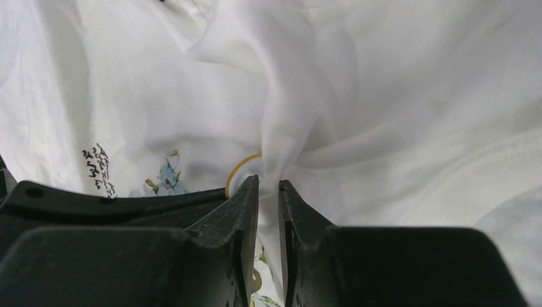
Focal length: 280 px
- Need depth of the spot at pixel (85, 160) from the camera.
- It's roughly 29.0 cm from the lens.
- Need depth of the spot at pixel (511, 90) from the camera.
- It's roughly 12.0 cm from the lens.
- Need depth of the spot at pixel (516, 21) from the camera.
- It's roughly 11.4 cm from the lens.
